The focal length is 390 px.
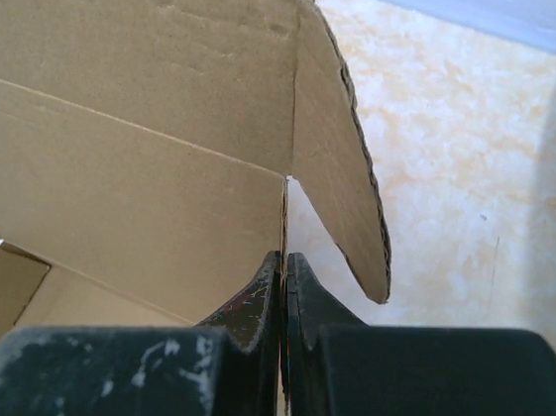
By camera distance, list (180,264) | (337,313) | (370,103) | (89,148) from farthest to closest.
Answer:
1. (370,103)
2. (180,264)
3. (89,148)
4. (337,313)

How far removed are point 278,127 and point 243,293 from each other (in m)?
0.048

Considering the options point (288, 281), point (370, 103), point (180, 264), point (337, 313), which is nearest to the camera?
point (337, 313)

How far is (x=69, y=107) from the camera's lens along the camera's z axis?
14.5cm

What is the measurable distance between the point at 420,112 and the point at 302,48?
0.353m

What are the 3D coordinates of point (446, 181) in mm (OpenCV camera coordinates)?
(165, -26, 374)

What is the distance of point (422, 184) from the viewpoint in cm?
37.5

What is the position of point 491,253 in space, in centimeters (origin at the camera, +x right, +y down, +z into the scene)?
(19.5, 4.1, 34.5)

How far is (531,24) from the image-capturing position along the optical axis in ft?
1.421

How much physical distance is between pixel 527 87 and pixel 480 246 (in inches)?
7.59

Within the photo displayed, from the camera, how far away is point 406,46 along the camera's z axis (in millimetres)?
438

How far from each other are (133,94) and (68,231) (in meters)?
0.145

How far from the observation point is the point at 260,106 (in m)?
0.111

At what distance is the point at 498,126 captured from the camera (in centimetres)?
39.2

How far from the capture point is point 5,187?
22.1 centimetres

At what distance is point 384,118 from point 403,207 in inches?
4.00

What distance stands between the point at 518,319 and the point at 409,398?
1.189 feet

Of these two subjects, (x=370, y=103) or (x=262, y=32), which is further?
(x=370, y=103)

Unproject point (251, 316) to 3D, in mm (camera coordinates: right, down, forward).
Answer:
(-6, 24, 85)

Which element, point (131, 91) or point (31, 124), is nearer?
point (131, 91)

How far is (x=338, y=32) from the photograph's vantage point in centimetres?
45.3

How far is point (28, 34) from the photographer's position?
12.7 centimetres

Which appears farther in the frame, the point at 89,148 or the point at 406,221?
the point at 406,221
